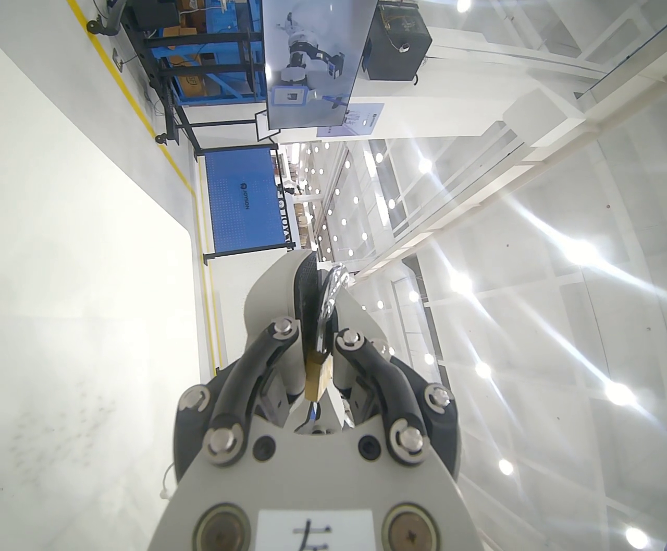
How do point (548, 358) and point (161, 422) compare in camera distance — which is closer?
point (161, 422)

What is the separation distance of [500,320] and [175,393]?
279.52 inches

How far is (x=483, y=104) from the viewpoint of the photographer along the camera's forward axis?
333.2 centimetres

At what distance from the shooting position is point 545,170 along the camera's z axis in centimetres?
463.2

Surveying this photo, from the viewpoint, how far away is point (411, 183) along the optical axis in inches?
271.36

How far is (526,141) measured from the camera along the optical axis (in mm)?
3665

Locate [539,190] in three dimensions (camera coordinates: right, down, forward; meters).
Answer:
(4.607, -1.815, 5.088)

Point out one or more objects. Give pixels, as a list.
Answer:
- silver shackle [332, 285]

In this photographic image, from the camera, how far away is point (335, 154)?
841.0cm

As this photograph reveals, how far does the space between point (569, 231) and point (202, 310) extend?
6.706 metres

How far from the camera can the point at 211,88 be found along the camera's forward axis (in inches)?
100.62

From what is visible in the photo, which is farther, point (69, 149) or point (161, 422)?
point (161, 422)

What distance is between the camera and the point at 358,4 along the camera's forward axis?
5.232 ft

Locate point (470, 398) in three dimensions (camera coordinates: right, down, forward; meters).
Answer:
(3.868, 3.266, 6.432)

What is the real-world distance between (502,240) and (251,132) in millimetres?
5848

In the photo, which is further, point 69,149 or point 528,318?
point 528,318

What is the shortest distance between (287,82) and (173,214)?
1.565m

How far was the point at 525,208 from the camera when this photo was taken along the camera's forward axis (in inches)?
210.25
